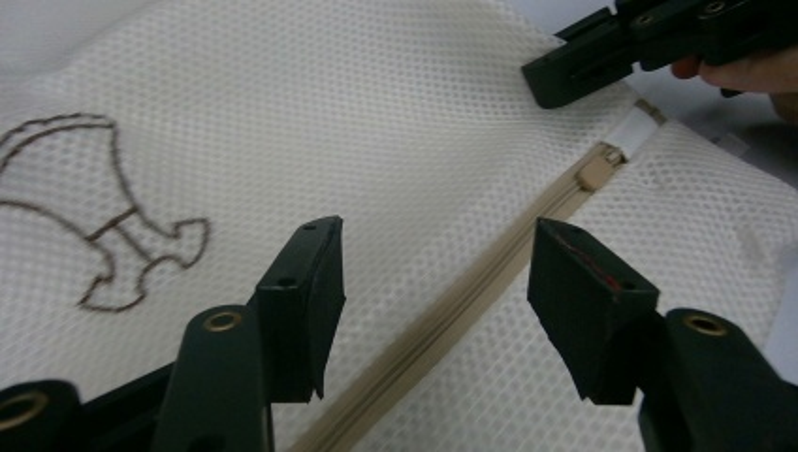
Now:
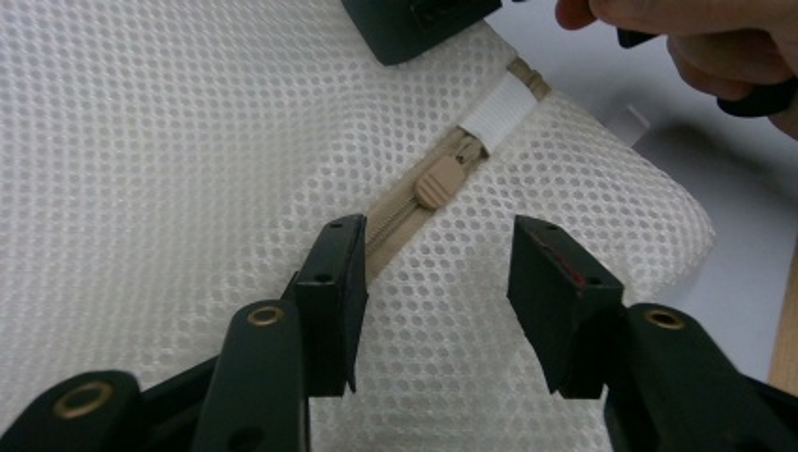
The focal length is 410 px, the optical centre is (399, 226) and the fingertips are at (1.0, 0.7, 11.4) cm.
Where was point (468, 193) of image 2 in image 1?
[613, 185]
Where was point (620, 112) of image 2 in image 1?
[725, 134]
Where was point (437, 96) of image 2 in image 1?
[585, 124]
